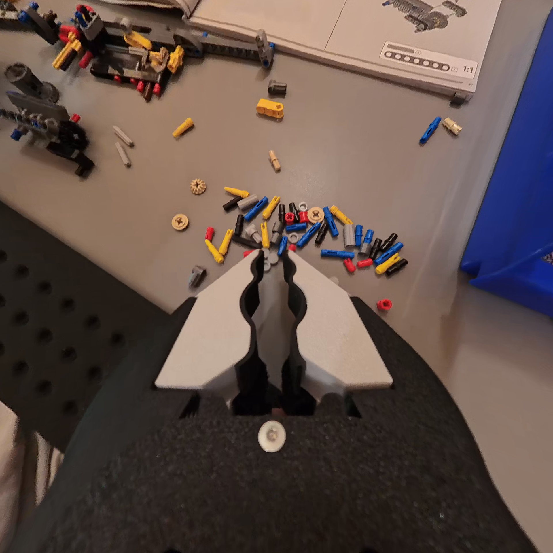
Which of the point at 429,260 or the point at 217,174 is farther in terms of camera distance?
the point at 217,174

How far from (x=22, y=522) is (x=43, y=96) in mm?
344

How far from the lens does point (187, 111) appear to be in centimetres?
20.6

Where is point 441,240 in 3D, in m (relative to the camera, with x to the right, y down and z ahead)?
(0.123, -0.027, 0.172)

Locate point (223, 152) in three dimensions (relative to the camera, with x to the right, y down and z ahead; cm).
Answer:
(-4.5, -10.5, 19.6)

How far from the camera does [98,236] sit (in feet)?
0.607

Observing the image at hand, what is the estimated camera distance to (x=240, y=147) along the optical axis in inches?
7.72

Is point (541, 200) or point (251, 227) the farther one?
point (251, 227)

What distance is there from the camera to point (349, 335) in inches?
3.08

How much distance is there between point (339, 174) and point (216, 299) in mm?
151

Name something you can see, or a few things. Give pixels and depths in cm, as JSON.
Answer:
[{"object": "black perforated foam mat", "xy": [45, 314], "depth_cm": 15.3}]

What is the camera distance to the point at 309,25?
21.3 centimetres

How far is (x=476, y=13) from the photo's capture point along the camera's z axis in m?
0.207

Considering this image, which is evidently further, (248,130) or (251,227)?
(248,130)

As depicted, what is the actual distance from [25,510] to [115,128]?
1.003ft

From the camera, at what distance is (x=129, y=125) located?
8.07 inches

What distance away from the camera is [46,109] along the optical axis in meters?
0.178

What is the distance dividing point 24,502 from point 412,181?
1.247 feet
